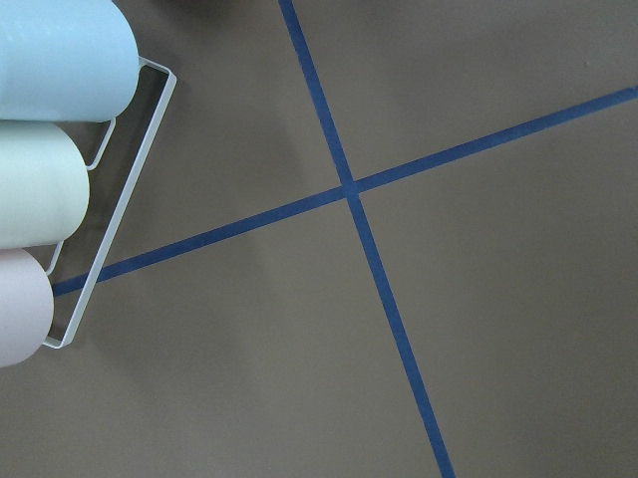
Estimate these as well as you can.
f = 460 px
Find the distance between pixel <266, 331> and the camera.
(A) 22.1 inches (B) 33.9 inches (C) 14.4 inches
C
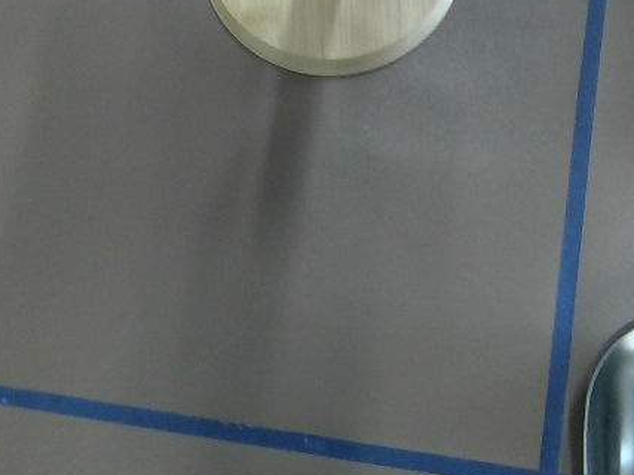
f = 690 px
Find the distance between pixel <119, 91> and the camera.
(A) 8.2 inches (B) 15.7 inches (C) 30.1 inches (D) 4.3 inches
B
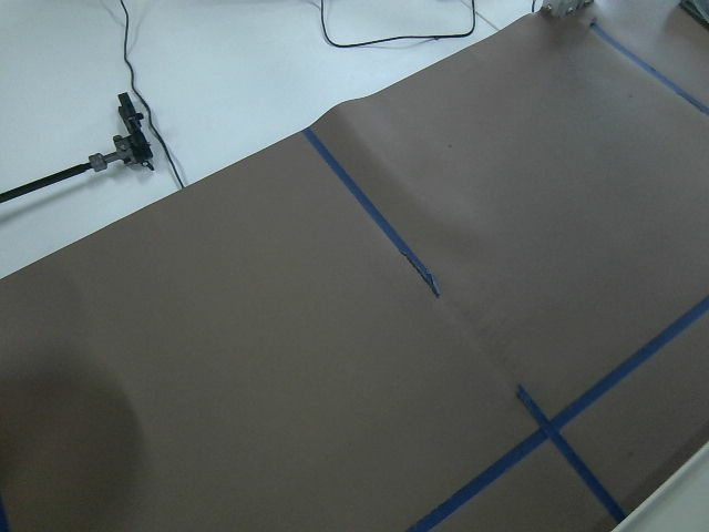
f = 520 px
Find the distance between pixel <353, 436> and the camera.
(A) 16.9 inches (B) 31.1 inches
A
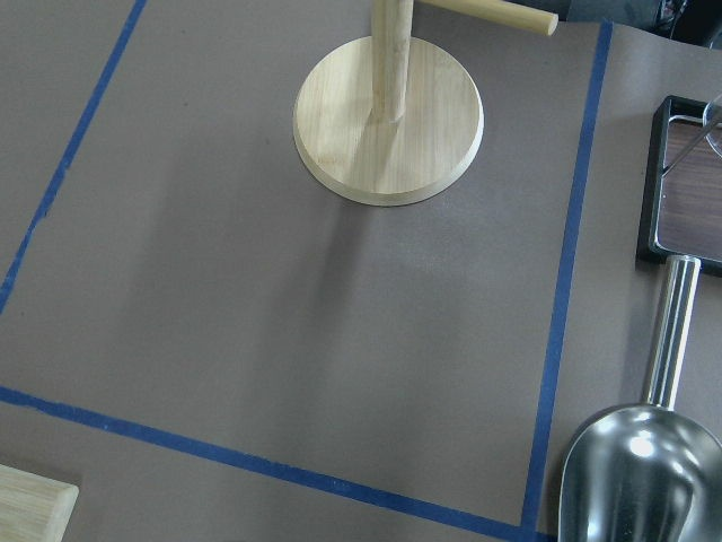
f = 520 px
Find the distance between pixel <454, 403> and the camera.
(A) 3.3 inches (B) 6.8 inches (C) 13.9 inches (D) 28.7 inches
C
